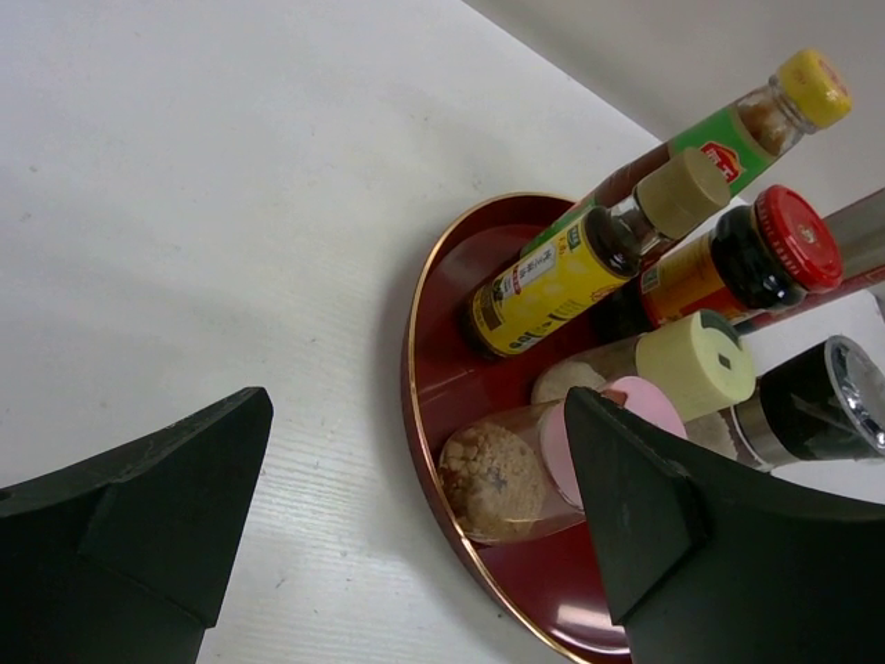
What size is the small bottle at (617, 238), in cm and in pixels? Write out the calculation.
True span ≈ 14.6 cm
Opposite edges: (472, 341), (716, 168)
Apparent span = √((716 − 472)² + (341 − 168)²) = 299 px
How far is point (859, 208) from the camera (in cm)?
39.6
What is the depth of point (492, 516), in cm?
24.5
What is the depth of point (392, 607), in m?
0.24
